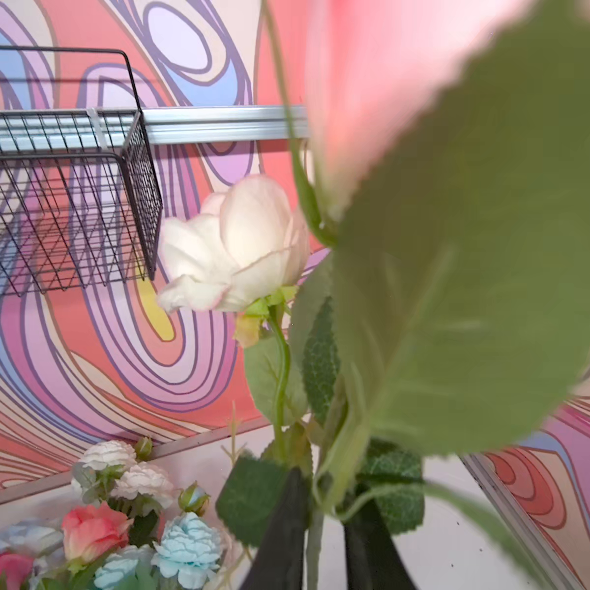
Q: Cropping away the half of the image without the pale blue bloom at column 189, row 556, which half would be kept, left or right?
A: left
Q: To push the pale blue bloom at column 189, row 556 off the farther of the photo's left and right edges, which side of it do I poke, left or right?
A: left
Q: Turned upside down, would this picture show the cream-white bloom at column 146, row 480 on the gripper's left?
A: no
